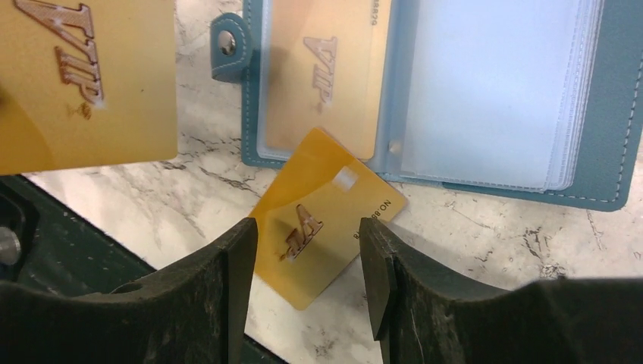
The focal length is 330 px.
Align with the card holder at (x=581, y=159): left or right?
right
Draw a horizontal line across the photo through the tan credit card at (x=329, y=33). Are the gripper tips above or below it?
below
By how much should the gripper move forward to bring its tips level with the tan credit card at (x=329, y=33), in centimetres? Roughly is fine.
6
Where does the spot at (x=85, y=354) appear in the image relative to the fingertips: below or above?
below
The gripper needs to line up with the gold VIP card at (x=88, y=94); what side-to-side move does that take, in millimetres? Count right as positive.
-63
